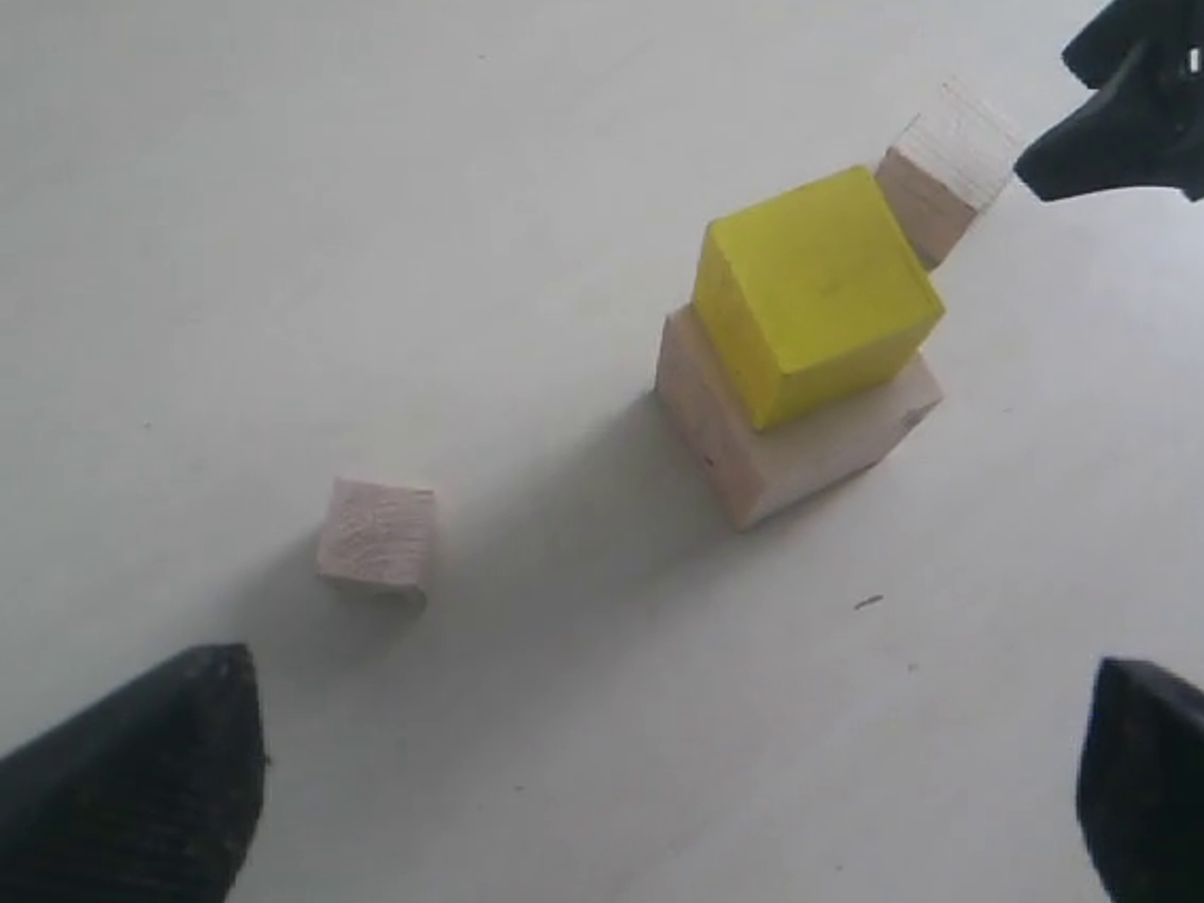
| the tiny pale wood cube at (379, 527) width | 4.1 cm |
| Euclidean the smaller cube at (950, 162)–the tiny pale wood cube at (379, 527) | 29.1 cm |
